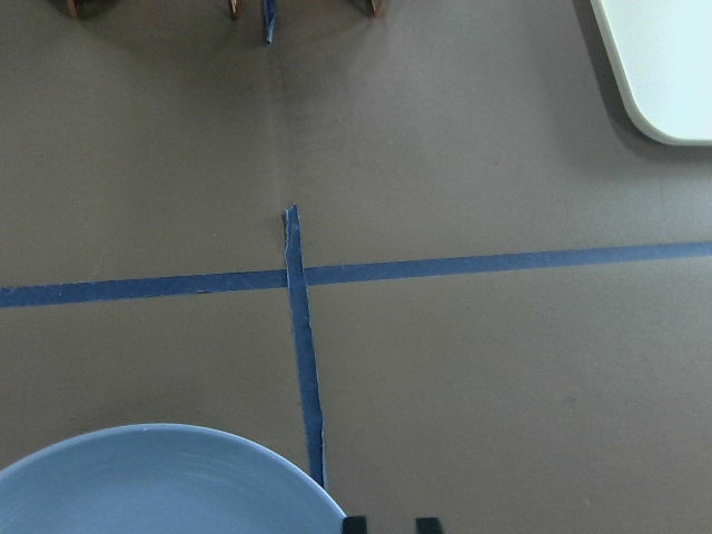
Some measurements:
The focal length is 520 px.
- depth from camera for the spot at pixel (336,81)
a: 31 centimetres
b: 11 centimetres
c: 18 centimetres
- a
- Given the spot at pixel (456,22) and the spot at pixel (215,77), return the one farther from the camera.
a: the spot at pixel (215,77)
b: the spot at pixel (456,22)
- b
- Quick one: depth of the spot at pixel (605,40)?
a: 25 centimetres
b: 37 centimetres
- b
